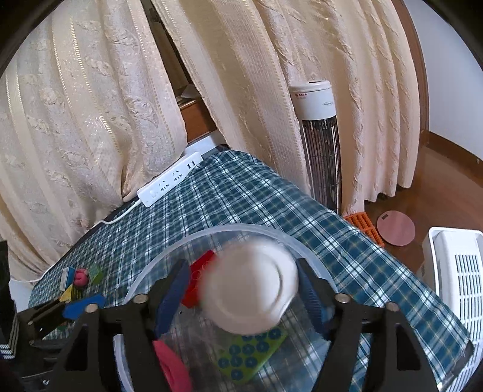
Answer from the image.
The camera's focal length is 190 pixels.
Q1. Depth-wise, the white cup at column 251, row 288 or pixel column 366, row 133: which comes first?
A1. white cup at column 251, row 288

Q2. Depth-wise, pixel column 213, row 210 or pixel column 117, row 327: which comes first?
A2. pixel column 117, row 327

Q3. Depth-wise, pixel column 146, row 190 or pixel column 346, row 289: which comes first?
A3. pixel column 346, row 289

